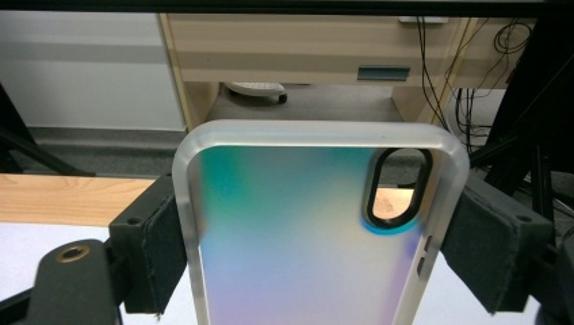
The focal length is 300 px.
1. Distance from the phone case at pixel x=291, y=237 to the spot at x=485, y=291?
~4.9 centimetres
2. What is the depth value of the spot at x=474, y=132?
Looks like 149.7 centimetres.
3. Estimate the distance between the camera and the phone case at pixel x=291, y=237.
The depth is 8.0 centimetres.
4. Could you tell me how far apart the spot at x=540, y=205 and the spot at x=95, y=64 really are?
Looks like 181.0 centimetres.
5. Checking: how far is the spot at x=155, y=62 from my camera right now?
Maybe 126.0 centimetres.
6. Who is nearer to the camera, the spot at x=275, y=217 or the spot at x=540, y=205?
The spot at x=275, y=217, by the look of it.
